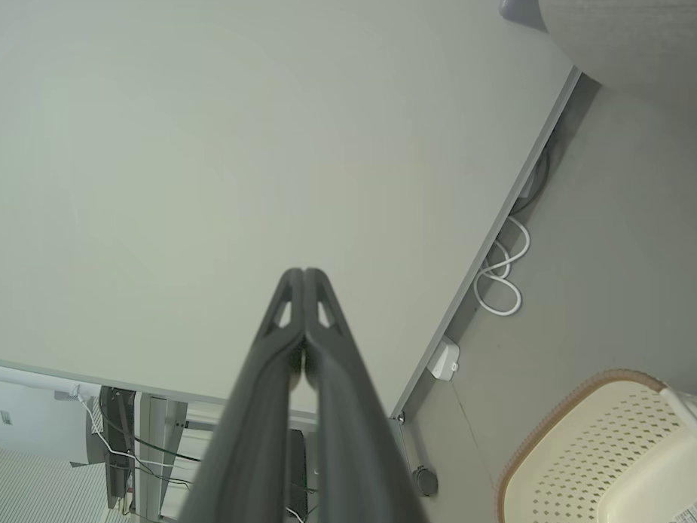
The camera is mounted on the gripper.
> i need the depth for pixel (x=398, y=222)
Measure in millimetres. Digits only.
733
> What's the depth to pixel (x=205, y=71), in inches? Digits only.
21.9
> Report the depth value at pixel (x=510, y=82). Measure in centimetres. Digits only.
63.3
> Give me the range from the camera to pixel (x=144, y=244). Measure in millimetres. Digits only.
686
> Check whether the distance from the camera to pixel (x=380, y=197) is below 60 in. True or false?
true
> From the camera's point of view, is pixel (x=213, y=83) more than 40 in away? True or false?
false
